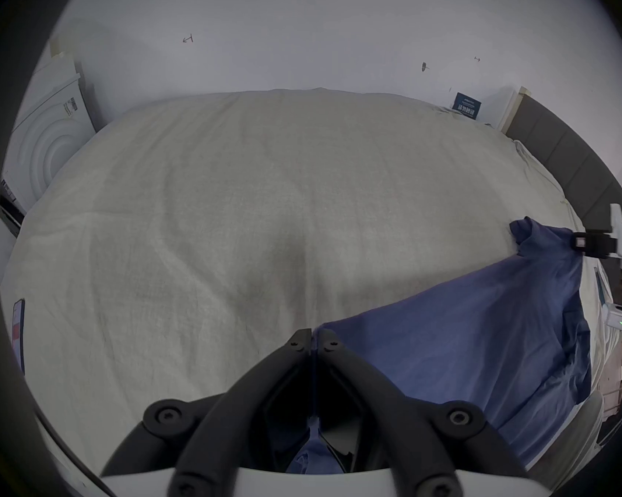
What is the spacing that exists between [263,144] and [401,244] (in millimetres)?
301

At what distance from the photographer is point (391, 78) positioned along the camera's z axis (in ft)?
2.095

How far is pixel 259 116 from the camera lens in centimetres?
44.2

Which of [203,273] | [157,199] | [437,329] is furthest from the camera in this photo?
[157,199]

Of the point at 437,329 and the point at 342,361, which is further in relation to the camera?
the point at 437,329

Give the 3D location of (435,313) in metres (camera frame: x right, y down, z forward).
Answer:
(0.129, 0.069, 0.186)

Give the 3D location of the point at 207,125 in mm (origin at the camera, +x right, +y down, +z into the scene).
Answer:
(-255, -296, 410)

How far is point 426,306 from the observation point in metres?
0.188

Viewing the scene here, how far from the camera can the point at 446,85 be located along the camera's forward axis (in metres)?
0.623

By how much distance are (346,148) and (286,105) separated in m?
0.281

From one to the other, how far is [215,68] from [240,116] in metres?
0.470

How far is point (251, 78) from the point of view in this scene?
0.634 m

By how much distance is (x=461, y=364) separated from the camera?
166 mm

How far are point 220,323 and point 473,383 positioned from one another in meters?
0.282

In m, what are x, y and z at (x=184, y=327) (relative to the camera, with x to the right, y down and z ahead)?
(-0.130, 0.082, 0.180)

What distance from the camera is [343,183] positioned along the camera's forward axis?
0.996 feet

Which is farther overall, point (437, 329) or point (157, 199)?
point (157, 199)

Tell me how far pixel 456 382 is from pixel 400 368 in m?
0.077

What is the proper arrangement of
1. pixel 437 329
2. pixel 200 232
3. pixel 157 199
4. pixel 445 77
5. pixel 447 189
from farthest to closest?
pixel 445 77 → pixel 447 189 → pixel 157 199 → pixel 200 232 → pixel 437 329

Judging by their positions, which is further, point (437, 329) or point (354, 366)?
point (437, 329)

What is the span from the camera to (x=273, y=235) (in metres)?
0.245

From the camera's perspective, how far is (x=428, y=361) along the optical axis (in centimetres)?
17.0

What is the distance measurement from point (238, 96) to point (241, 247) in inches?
25.02
